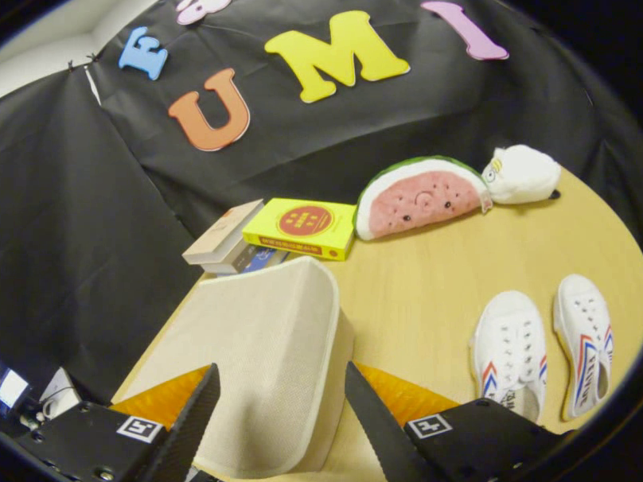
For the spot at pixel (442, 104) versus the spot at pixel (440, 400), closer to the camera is the spot at pixel (440, 400).
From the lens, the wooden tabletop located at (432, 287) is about 15.1 inches away.
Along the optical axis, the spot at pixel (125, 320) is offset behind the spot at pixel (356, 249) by 7.2 inches.
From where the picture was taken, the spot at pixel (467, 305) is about 12.6 inches away.
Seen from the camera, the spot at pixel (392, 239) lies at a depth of 21.9 inches.
